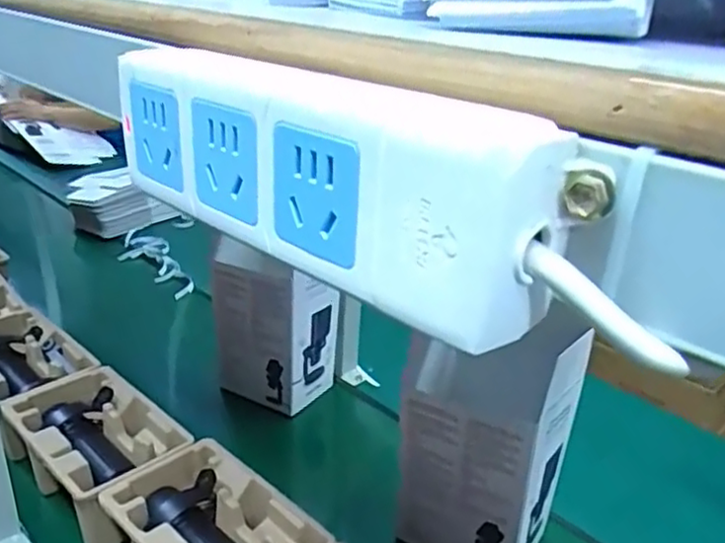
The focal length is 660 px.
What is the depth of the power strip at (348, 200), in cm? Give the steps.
Endpoints: (127, 157), (566, 246)
Real span ≈ 13.3 cm
Span in pixels = sqrt((566 - 127)^2 + (246 - 157)^2) = 448 px
Distance = focal length * real span / span in pixels = 660 * 13.3 / 448 = 19.6 cm
